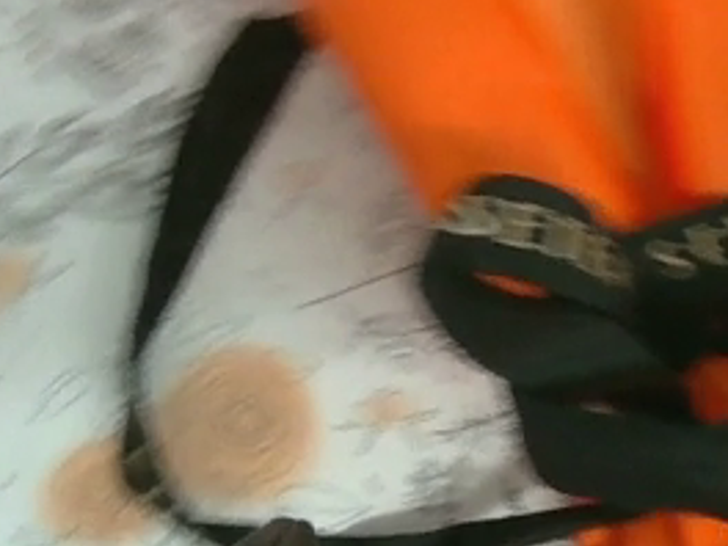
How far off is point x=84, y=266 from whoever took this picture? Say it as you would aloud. Thirty-three centimetres.
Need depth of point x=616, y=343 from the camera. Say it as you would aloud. Twenty-four centimetres.
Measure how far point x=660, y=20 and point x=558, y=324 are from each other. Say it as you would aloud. Ten centimetres.
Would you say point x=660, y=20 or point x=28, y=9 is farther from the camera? Point x=28, y=9.
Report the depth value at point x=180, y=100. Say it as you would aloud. Thirty-five centimetres.
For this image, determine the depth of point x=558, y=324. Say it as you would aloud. Twenty-four centimetres.
